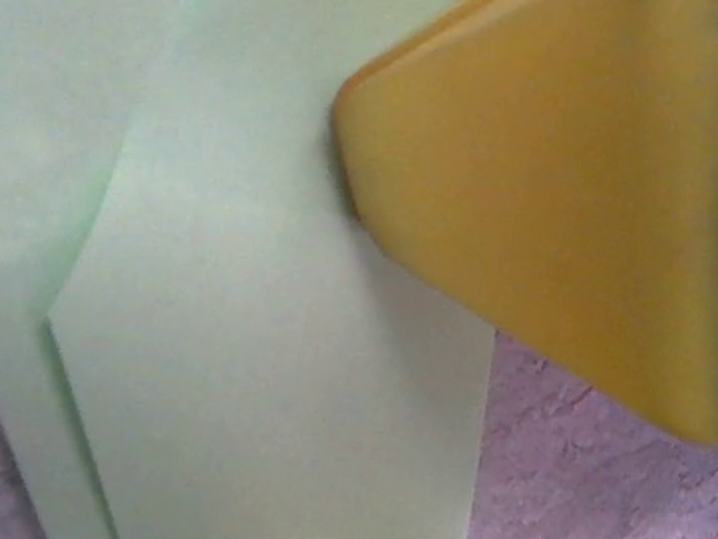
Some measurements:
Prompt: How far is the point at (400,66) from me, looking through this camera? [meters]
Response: 0.062m.

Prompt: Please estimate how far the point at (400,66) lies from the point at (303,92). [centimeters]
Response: 1.3cm.

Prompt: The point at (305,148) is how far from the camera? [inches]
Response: 2.9in.

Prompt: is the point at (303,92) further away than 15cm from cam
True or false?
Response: False.

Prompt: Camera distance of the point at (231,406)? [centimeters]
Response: 7.1cm.

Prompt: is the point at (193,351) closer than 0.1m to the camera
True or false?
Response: True.

